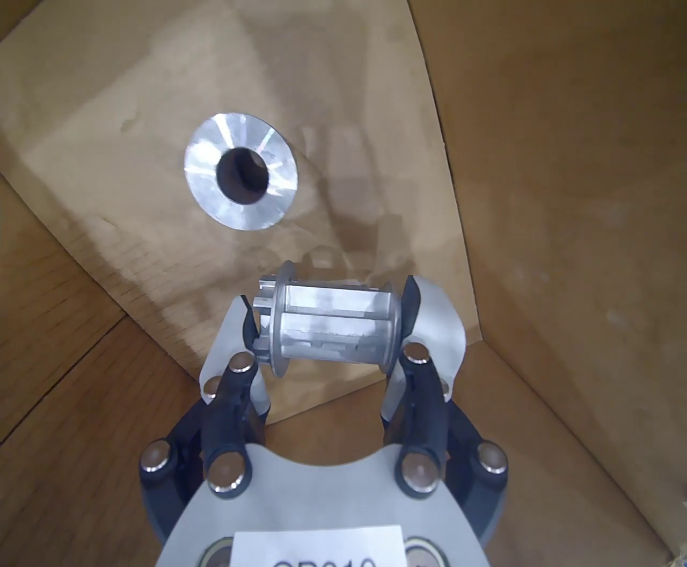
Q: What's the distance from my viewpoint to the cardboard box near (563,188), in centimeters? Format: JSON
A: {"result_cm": 8.1}
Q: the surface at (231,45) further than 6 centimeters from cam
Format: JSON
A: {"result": true}
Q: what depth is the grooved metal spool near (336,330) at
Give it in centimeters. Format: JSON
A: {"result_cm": 10.7}
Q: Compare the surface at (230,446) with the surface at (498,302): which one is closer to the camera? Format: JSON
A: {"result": "surface at (230,446)"}
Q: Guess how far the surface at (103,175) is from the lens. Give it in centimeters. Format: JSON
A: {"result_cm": 13.1}
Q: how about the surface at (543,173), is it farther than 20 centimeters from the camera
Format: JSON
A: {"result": false}
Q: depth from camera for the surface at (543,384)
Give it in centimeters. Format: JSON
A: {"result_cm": 15.0}
